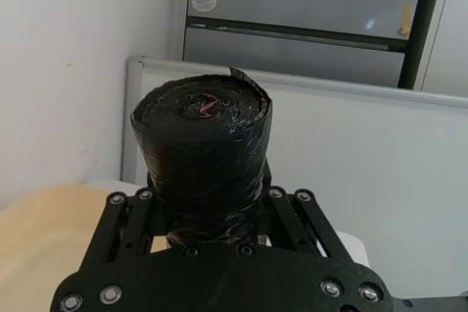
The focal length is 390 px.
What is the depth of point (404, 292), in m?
0.895
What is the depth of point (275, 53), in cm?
116.6
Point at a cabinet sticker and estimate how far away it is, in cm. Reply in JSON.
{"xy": [205, 3], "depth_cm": 116.5}
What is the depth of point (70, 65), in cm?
63.7
